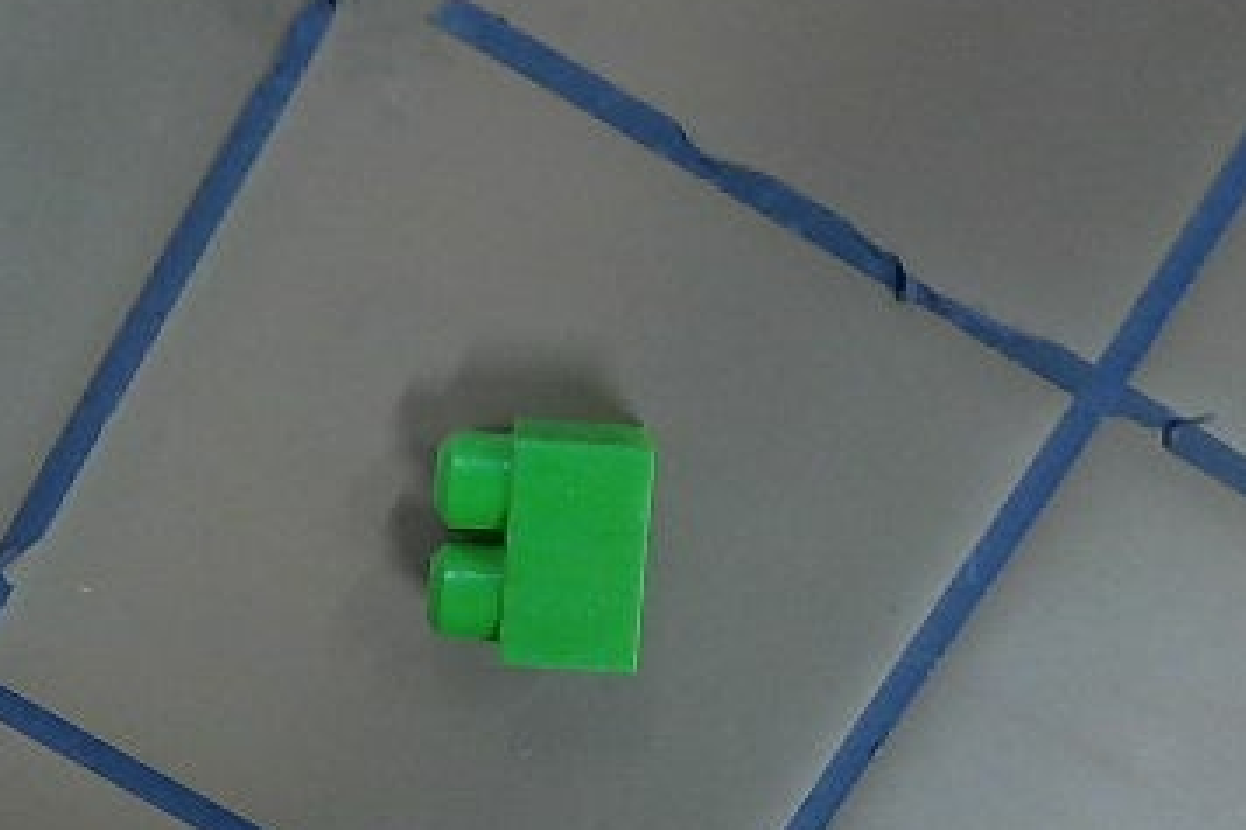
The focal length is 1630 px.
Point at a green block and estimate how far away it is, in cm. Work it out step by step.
Pixel: (547, 499)
Edges: (532, 668), (547, 423)
Span in the image = √((547 − 532)² + (668 − 423)²) = 245 px
True span ≈ 6.6 cm
Depth = focal length × true span ÷ span in the image = 1630 × 6.6 ÷ 245 = 43.9 cm
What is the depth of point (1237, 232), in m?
0.44
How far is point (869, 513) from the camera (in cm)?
45.7
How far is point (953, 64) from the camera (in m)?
0.43
